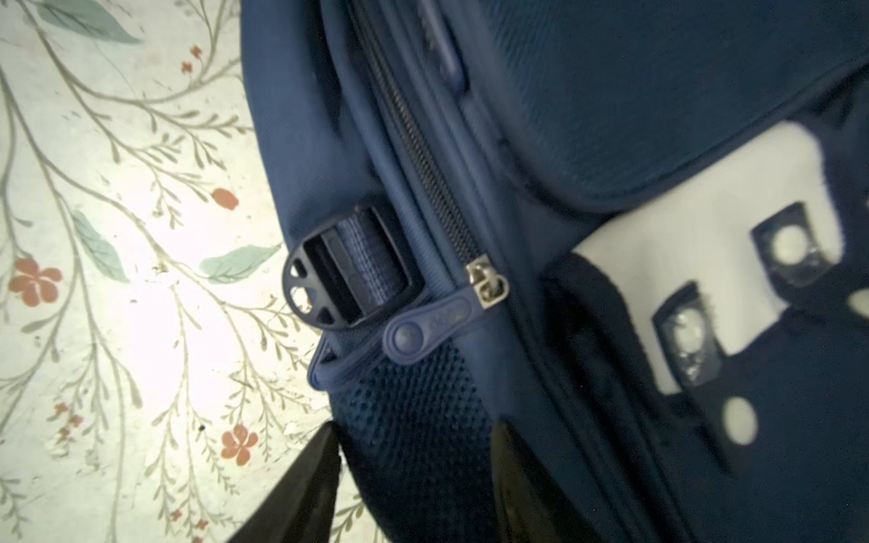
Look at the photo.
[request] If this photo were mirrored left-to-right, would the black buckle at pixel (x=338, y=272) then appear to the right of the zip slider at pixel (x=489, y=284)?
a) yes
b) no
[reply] a
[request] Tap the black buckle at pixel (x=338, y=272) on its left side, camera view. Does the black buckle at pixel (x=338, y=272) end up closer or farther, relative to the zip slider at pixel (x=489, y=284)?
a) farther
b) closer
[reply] b
